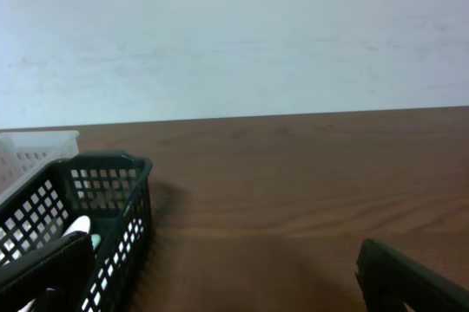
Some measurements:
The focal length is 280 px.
(1) How far forward of the tool tip is the black basket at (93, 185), along the tool axis?
(1) 16 inches
(2) 9 inches
Solution: (2)
(2) Relative to the gripper, how far over to the left or right is the black basket?
(1) 6 inches to the left
(2) 6 inches to the right
Solution: (1)
